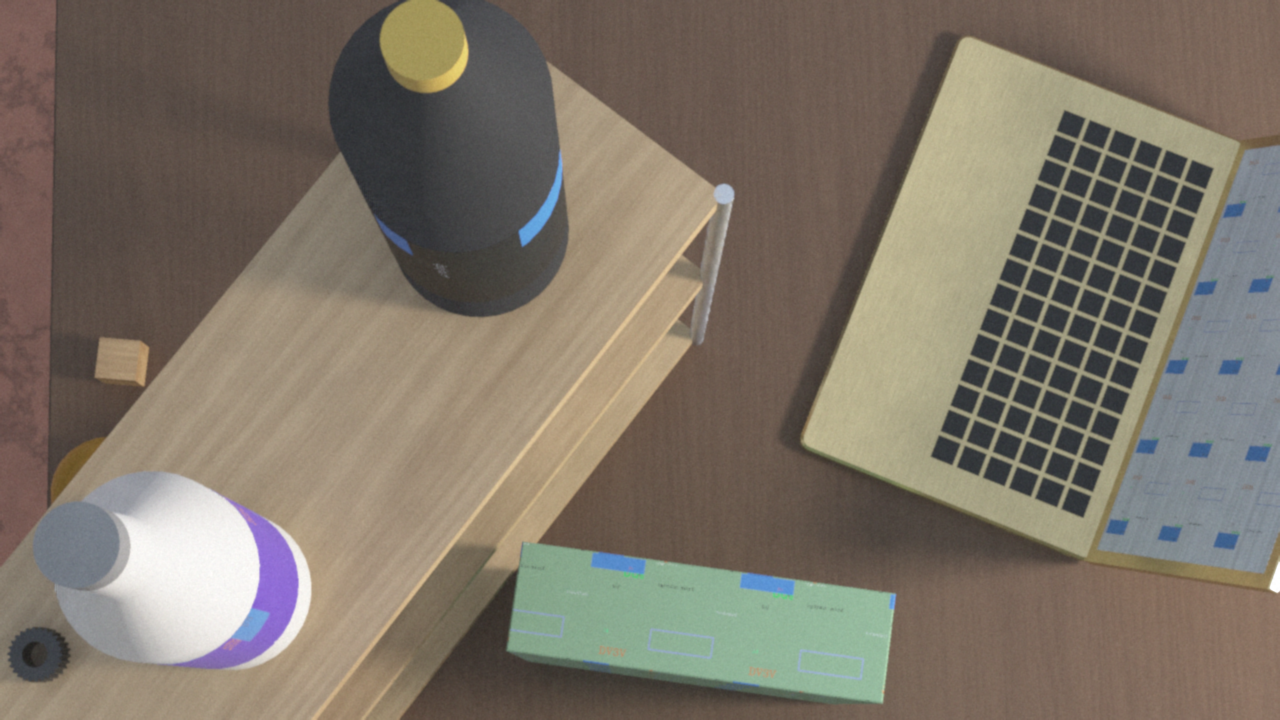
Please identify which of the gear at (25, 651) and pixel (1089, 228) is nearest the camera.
the gear at (25, 651)
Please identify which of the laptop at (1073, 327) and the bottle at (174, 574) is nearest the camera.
the bottle
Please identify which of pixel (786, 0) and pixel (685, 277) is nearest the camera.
pixel (685, 277)
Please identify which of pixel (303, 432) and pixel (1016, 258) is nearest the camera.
pixel (303, 432)
